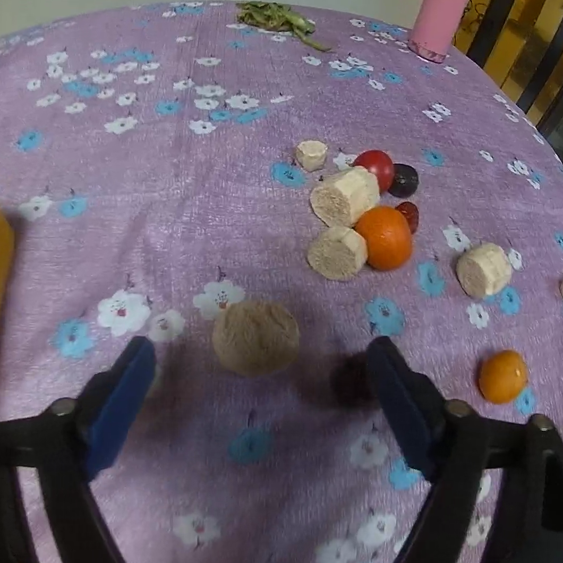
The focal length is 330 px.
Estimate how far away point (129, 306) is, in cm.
15.2
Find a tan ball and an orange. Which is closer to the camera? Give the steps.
Tan ball: pixel (256, 336), depth ≈ 12.7 cm
Orange: pixel (383, 225), depth ≈ 16.0 cm
Depths: 12.7 < 16.0
Answer: tan ball
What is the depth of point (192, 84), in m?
0.262
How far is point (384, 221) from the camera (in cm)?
16.0
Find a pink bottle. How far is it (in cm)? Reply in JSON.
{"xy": [424, 36], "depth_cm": 36.7}
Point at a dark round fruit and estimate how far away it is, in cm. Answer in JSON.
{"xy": [403, 185], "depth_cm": 20.3}
